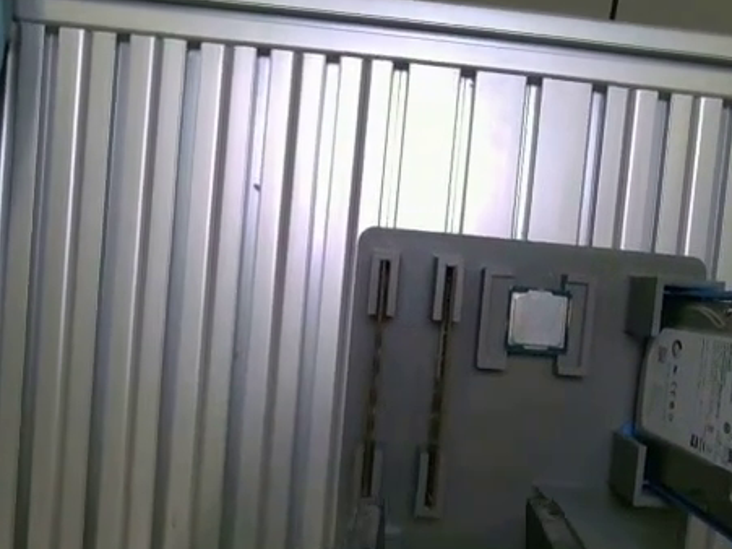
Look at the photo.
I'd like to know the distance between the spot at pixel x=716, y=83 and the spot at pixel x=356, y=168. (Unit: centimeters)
22.0
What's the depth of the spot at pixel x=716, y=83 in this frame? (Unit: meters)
0.374
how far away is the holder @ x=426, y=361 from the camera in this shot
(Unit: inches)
14.5
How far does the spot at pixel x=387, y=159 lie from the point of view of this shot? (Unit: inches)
14.9
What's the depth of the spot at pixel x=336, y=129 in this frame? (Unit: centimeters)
38.0
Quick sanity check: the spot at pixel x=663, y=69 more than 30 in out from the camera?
no
